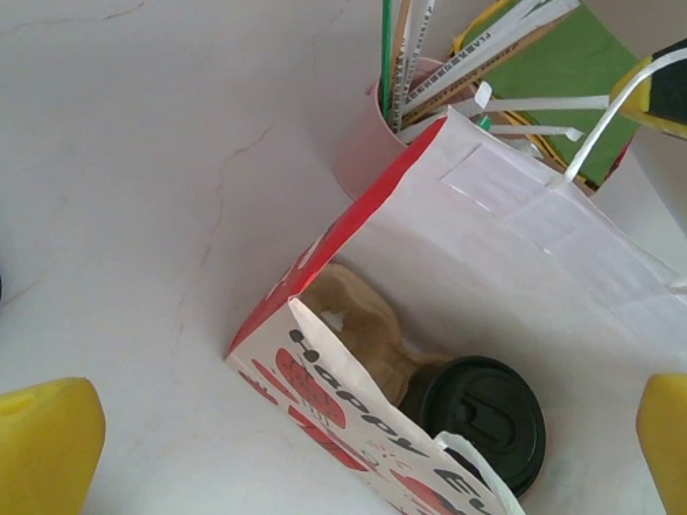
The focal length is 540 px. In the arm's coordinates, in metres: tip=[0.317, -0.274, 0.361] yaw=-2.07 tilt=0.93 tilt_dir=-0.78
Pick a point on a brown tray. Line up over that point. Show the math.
Brown tray: pixel (359, 314)
Spot straight below the gripper: (204, 440)
Error right in the picture ≈ 0.108 m
Error up in the picture ≈ 0.092 m
Picture right, in the arm's axes = (cos(yaw), sin(yaw)) = (cos(-2.07), sin(-2.07)) = (-0.479, -0.878)
Picture up, in the arm's axes = (-sin(yaw), cos(yaw)) = (0.878, -0.479)
Move = error right · picture right + error up · picture up = 0.108 · (-0.479, -0.878) + 0.092 · (0.878, -0.479) = (0.029, -0.139) m
New position = tip + move = (0.317, -0.274) + (0.029, -0.139) = (0.346, -0.413) m
Distance to move = √(0.029² + (-0.139)²) = 0.142 m
Lined up to begin with (within 0.02 m)? 0.142 ≥ 0.02, so no
